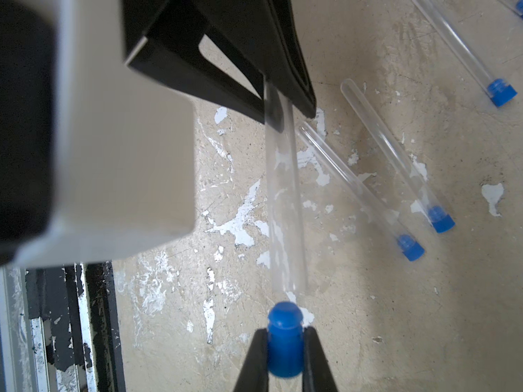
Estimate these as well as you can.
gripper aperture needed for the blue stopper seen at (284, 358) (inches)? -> 0.5 inches
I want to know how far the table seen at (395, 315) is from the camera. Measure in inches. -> 8.9 inches
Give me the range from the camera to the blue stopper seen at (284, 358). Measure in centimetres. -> 8.3 centimetres
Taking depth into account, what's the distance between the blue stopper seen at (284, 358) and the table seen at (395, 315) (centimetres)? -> 18.5 centimetres
